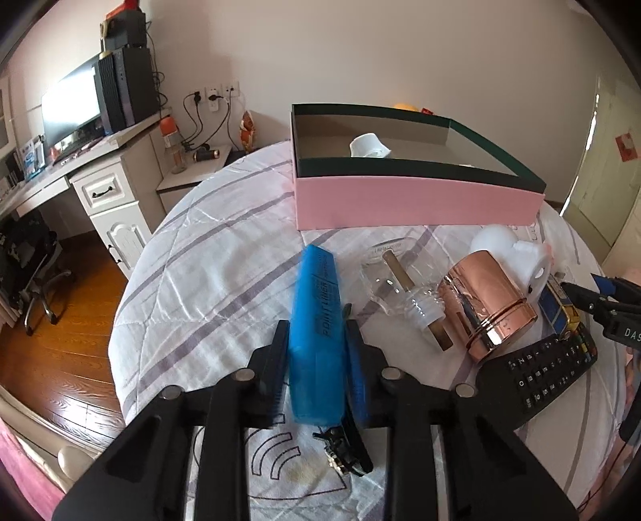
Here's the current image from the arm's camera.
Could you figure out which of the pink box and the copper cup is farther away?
the pink box
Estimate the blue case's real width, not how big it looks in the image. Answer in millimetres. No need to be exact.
24 mm
